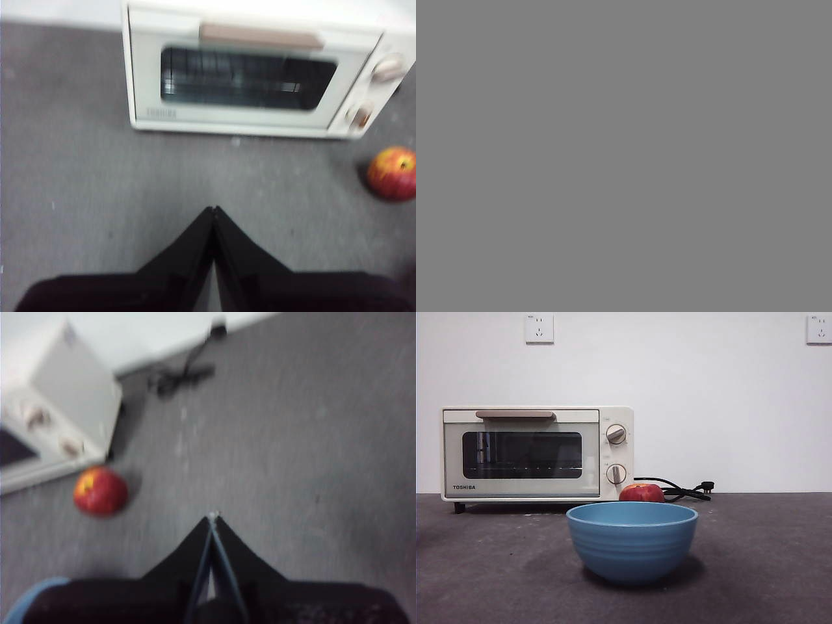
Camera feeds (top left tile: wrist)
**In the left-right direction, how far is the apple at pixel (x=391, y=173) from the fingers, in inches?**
right: 9.4 in

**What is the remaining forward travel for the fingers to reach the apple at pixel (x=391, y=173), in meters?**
about 0.260 m

